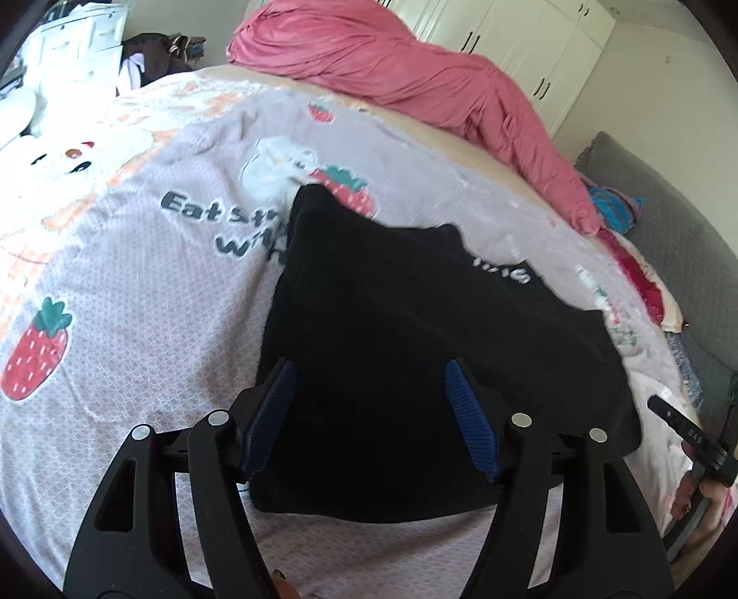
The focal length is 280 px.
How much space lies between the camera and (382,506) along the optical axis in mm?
108

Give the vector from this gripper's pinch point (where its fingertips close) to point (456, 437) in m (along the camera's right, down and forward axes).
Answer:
(0.049, 0.045, 0.007)

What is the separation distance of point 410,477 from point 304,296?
115 millimetres

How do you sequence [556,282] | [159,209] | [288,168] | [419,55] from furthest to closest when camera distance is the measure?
[419,55] > [556,282] > [288,168] > [159,209]

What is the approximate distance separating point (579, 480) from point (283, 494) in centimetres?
11.2

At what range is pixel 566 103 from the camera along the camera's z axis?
1.782 meters

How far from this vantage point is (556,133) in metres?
2.051

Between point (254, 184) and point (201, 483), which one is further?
point (254, 184)

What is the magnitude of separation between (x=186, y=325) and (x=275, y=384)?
0.082 meters

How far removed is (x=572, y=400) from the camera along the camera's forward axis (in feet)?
0.637

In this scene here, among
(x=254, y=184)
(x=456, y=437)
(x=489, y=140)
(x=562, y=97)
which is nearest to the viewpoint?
(x=456, y=437)

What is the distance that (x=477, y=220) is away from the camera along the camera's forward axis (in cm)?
37.2

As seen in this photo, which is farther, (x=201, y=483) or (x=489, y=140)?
(x=489, y=140)

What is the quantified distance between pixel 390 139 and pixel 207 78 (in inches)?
22.20

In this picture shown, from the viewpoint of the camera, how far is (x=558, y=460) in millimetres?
58

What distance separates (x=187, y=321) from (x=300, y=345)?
0.218 ft

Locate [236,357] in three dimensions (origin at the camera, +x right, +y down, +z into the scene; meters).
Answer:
(-0.070, 0.034, 0.137)

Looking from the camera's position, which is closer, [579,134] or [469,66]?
[469,66]

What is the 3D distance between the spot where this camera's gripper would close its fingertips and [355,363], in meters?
0.018

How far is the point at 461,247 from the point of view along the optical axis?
0.944 feet

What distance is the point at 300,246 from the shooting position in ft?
0.587

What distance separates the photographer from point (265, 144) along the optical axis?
0.280m

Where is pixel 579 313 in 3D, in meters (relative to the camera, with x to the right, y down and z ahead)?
(0.293, 0.028, 0.316)

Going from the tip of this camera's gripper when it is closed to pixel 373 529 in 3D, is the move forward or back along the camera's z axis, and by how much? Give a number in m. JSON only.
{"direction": "back", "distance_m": 0.027}

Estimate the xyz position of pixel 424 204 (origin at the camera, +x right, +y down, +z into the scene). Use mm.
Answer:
(70, -112, 340)

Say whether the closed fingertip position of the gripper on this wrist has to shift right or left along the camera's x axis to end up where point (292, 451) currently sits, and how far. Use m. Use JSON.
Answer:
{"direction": "left", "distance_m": 0.034}

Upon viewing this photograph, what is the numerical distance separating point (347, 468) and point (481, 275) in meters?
0.208
